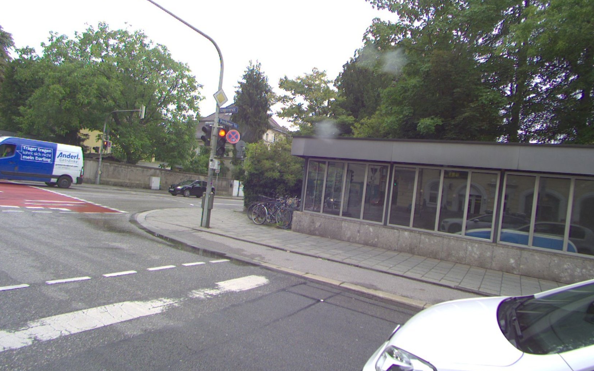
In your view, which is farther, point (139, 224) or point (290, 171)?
point (290, 171)

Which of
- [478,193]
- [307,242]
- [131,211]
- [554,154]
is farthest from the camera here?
[131,211]

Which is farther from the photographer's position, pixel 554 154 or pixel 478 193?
pixel 478 193

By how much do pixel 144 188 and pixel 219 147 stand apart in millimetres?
22972

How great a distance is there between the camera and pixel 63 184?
2042 cm

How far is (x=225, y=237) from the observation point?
31.6 ft

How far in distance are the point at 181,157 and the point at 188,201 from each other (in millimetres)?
13308

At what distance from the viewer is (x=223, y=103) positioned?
1122 cm

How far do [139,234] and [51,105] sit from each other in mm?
22139

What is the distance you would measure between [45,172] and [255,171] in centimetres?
1186

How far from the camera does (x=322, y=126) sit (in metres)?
22.3

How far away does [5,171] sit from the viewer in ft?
60.0

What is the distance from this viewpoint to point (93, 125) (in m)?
28.0

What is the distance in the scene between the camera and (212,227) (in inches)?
437

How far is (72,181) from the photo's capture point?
2085 centimetres

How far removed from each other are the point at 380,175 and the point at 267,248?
7.35 meters

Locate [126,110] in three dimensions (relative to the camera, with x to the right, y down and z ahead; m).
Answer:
(-14.01, -5.90, 29.75)

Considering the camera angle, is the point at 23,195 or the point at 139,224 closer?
the point at 139,224

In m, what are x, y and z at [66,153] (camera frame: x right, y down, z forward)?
(-13.13, -1.75, 20.55)

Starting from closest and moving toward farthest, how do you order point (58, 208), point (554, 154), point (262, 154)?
point (554, 154)
point (58, 208)
point (262, 154)

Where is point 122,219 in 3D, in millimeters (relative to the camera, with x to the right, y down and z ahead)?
(-5387, 1028, 11085)

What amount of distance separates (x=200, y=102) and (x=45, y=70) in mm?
12038

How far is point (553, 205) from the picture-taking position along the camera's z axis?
11.5 meters
